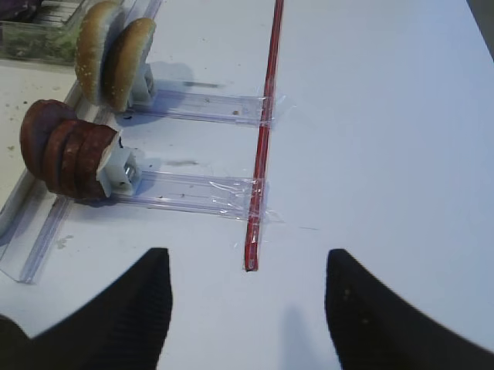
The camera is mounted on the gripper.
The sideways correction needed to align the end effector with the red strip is 0.4 centimeters right.
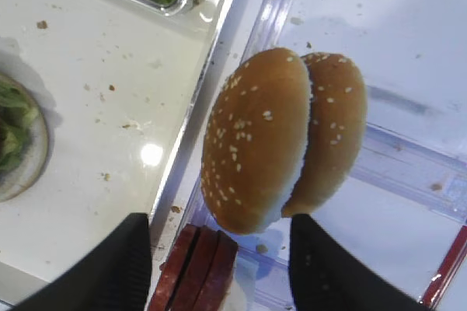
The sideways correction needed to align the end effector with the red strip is 15.3 centimeters right.
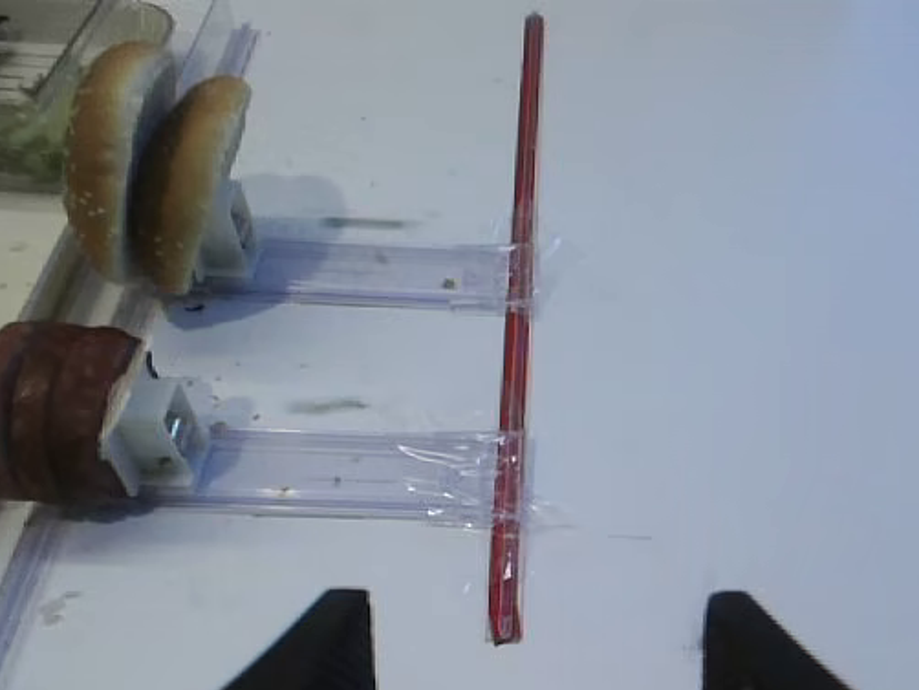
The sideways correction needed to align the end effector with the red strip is 0.8 centimeters left.
